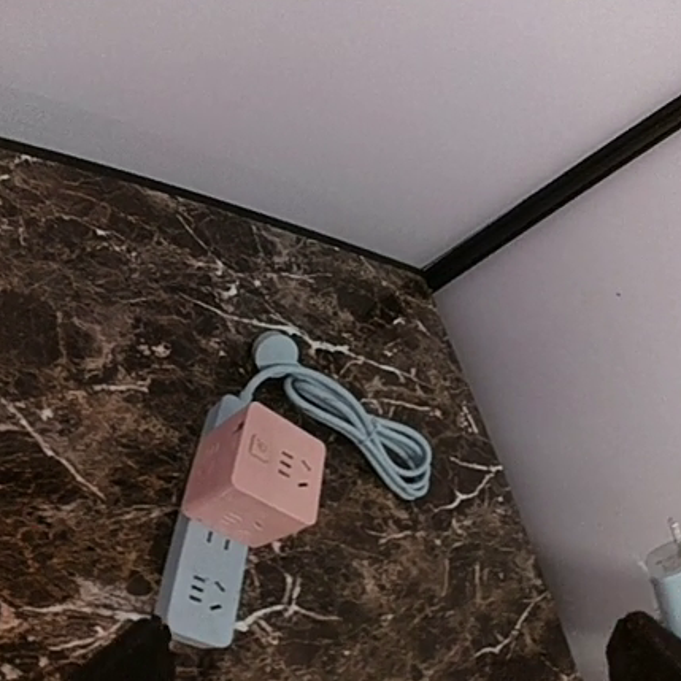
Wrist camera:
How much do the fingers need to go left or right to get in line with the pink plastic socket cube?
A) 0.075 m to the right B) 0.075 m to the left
B)
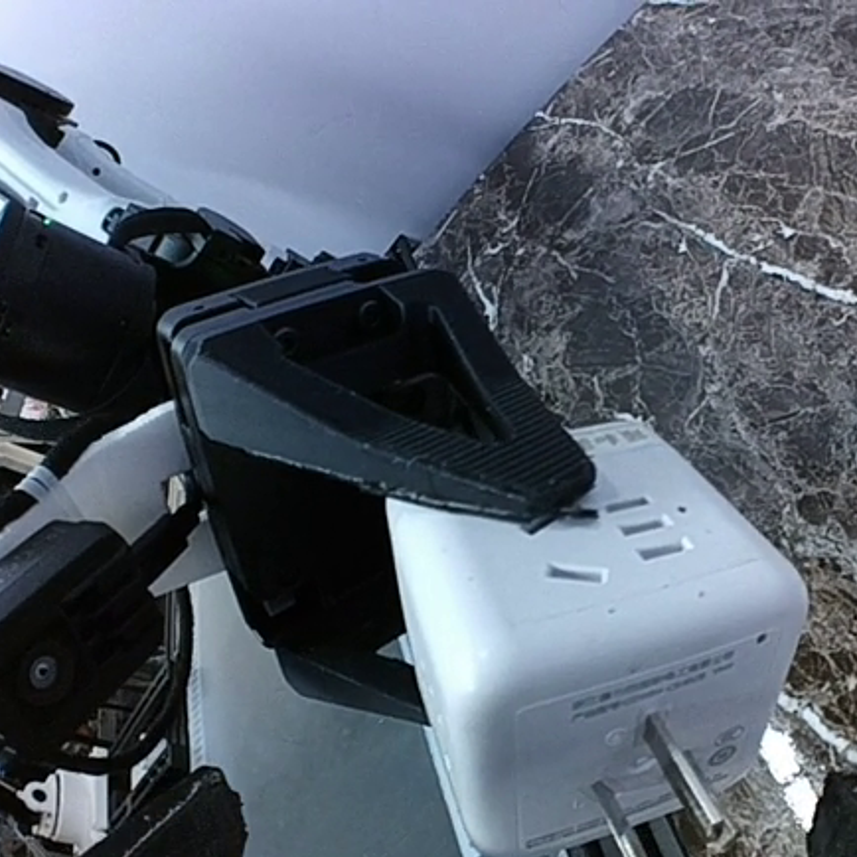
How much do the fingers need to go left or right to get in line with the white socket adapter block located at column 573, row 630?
0.006 m to the right
